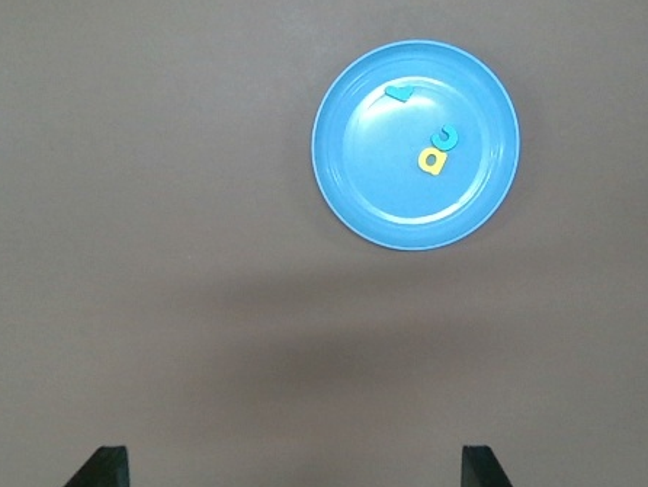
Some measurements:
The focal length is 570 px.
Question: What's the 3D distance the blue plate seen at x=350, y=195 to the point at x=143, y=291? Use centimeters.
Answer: 23.8 cm

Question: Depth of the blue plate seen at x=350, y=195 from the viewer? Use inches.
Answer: 21.8 in

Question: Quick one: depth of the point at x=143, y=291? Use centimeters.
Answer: 58.8 cm

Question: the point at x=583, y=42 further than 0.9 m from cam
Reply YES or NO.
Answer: NO

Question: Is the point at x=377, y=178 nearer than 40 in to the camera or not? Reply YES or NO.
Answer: YES

